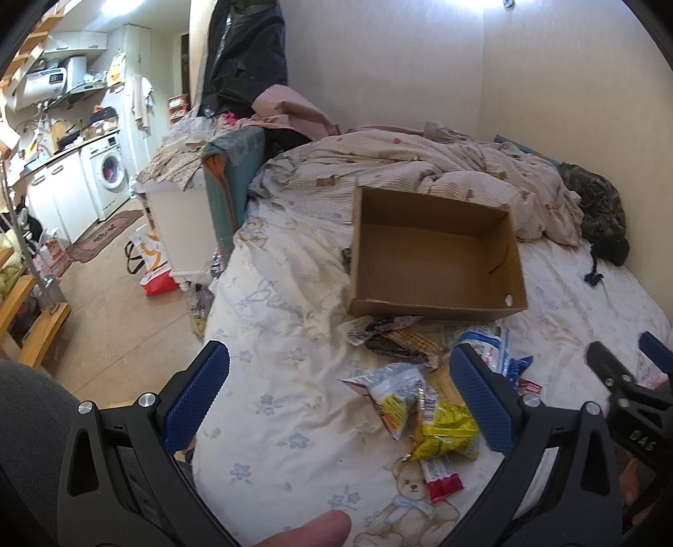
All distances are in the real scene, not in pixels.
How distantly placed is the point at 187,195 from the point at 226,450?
0.796 m

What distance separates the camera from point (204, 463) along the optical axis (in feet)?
0.683

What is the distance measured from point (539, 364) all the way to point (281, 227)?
0.624 metres

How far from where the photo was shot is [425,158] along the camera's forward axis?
719mm

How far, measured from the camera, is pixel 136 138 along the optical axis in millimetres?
2007

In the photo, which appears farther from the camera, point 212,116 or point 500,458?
point 212,116

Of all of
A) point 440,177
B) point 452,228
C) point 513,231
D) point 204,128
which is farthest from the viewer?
point 204,128

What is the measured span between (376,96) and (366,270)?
1.570 meters

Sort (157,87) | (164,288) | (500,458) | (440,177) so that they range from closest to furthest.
(500,458), (440,177), (164,288), (157,87)

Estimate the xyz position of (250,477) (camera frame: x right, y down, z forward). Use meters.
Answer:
(-0.093, 0.221, 0.205)

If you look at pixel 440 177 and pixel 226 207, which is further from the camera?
pixel 440 177

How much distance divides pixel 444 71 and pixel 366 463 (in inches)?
82.57

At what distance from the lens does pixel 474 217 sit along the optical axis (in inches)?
16.39

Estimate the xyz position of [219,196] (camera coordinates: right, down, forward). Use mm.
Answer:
(-281, -184, 558)

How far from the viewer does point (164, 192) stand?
0.733 meters

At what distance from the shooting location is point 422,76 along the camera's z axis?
1349mm

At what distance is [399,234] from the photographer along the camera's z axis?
47.1 cm

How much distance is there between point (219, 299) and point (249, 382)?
0.190 meters

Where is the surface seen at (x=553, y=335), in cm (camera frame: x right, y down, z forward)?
(40.9, 11.9, 35.3)

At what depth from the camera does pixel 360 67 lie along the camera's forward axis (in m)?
1.317

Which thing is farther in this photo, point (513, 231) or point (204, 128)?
point (204, 128)

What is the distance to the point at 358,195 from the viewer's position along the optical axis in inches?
15.02

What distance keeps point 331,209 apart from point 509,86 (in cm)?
162.8
